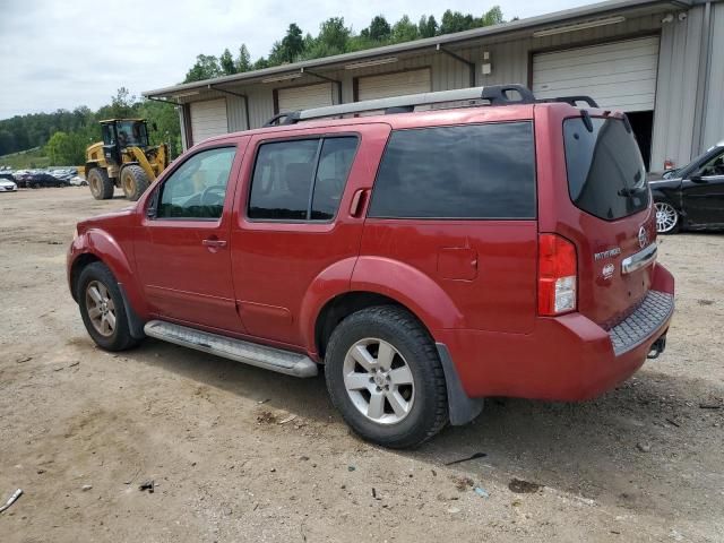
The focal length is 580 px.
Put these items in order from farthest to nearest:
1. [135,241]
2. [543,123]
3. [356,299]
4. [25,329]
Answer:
[25,329], [135,241], [356,299], [543,123]

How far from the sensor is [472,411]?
3041 mm

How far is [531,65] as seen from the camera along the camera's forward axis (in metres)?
14.7

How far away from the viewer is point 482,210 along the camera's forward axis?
9.29ft

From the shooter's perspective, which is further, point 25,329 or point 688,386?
point 25,329

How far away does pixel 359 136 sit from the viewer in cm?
335

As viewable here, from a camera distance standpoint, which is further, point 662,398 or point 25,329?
point 25,329

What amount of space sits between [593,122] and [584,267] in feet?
2.91

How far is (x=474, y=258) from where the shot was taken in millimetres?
2816

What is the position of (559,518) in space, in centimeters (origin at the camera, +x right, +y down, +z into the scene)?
(90, 113, 265)

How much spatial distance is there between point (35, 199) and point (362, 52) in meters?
21.2

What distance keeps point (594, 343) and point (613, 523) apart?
2.65ft

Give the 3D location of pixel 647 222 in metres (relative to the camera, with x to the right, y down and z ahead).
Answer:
(1.68, -0.29, 3.44)

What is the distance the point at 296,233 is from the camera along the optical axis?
11.5 ft

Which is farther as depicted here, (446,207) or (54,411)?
(54,411)

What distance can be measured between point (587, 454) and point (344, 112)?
2.54m

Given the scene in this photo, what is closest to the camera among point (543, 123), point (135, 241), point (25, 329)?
point (543, 123)

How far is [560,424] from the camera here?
3543 millimetres

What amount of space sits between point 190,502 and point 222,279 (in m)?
1.54

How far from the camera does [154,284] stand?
4520mm

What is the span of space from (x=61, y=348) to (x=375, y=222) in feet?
11.9

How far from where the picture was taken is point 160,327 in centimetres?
457

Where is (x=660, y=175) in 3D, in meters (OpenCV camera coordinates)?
(5.63, -1.81, 11.02)
